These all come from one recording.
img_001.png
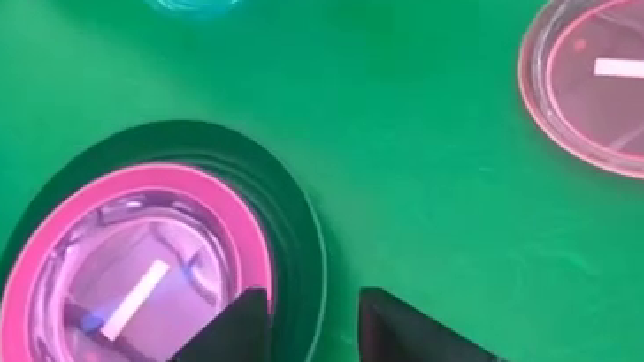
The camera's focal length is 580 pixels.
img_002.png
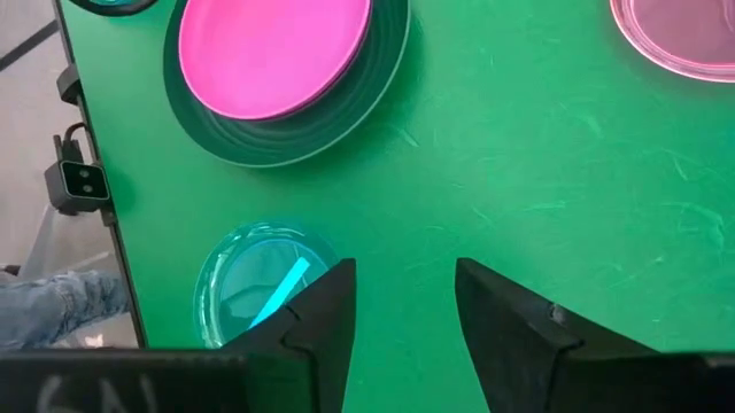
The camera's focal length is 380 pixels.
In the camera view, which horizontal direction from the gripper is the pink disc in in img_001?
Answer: Left
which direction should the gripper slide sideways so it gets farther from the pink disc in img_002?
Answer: Left
